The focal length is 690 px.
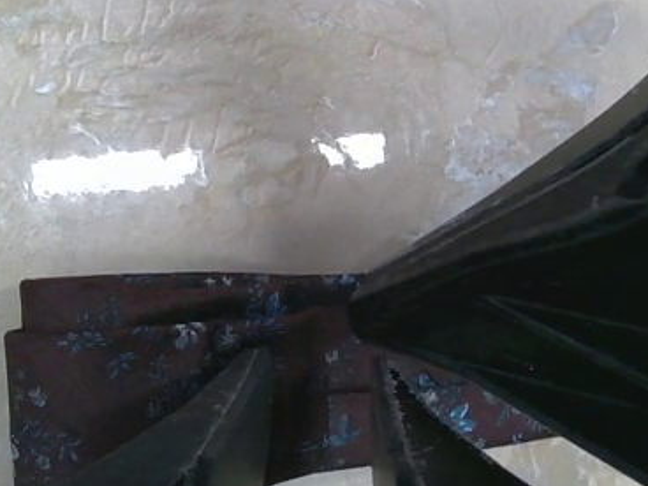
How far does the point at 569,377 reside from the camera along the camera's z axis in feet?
0.424

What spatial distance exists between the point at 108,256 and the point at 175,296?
0.101 ft

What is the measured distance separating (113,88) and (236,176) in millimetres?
36

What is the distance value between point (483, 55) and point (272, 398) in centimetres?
12.6

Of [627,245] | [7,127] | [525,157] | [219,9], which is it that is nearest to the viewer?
[627,245]

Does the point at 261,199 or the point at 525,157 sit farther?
the point at 525,157

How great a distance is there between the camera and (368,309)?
148 mm

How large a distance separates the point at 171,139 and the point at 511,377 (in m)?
0.099

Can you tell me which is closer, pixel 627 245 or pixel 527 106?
pixel 627 245

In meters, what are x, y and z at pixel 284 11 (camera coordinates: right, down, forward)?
(-0.010, -0.062, 0.186)

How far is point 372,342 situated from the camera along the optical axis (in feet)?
0.500

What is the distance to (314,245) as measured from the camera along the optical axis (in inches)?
7.40

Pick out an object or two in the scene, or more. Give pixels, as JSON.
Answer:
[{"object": "tie", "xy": [118, 360]}]

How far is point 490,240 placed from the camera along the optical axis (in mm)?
118

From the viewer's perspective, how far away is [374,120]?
0.644ft

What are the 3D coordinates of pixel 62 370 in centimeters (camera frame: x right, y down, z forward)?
(-4.8, 2.4, 12.9)

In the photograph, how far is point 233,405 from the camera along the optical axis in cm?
11.0

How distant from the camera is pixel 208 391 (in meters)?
0.118
